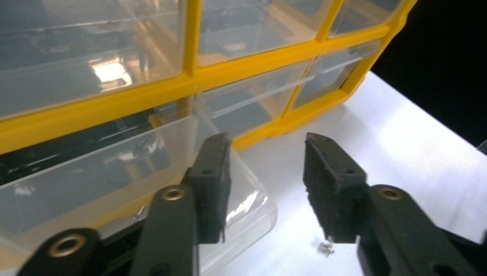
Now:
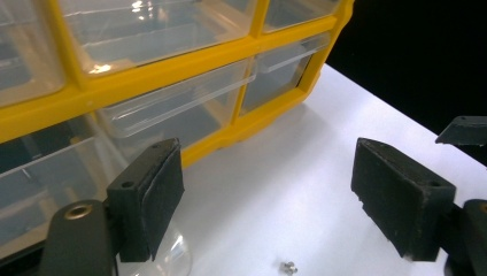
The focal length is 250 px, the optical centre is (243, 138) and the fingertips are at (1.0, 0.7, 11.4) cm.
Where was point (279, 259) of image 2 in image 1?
[318, 240]
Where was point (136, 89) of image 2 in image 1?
[225, 79]
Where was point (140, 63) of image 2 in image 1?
[231, 58]
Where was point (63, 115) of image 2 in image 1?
[176, 95]
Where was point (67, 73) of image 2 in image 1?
[185, 61]
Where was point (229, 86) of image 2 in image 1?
[294, 83]
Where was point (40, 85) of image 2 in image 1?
[167, 70]
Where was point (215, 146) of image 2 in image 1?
[265, 135]
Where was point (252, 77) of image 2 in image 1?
[311, 77]
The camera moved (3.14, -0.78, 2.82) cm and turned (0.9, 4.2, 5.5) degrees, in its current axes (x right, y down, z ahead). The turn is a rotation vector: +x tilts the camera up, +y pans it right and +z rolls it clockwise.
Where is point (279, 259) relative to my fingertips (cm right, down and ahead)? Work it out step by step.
Same point in image 1: (318, 240)
Lens distortion: small
With the camera's turn undone = (318, 240) rotated by (-0.9, -4.2, -5.5) degrees = (308, 236)
Parallax in x = 308 - 279 = 29 px
Pixels from centre = 308 - 243 = 65 px
Depth = (focal length * move right - pixels from centre * move ahead) / parallax = (250 * 3.14 - 65 * 2.82) / 29 = (785 - 183.3) / 29 = 601.7 / 29 = 20.7 cm
Right of the camera = (x - centre x) * depth / focal length = (279 - 243) * 20.7 / 250 = 3.0 cm
Down from the camera = (y - centre y) * depth / focal length = (259 - 138) * 20.7 / 250 = 10.0 cm
From the fingertips = (right, down, depth) - fingertips = (3.0, 10.0, 20.7) - (1.0, 0.7, 11.4) = (2.0, 9.3, 9.3) cm
Between the fingers? no
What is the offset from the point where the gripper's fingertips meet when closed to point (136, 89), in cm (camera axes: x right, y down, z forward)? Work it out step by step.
Same point in image 1: (225, 79)
Lens distortion: small
With the camera's turn undone = (225, 79) rotated by (-0.9, -4.2, -5.5) degrees = (201, 86)
Parallax in x = 201 - 136 = 65 px
Pixels from centre = 201 - 243 = -42 px
Depth = (focal length * move right - pixels from centre * move ahead) / parallax = (250 * 3.14 - (-42) * 2.82) / 65 = (785 - (-118.44)) / 65 = 903.44 / 65 = 13.9 cm
Right of the camera = (x - centre x) * depth / focal length = (136 - 243) * 13.9 / 250 = -5.9 cm
Down from the camera = (y - centre y) * depth / focal length = (89 - 138) * 13.9 / 250 = -2.7 cm
From the fingertips = (right, down, depth) - fingertips = (-5.9, -2.7, 13.9) - (1.0, 0.7, 11.4) = (-6.9, -3.4, 2.5) cm
Between the fingers? no
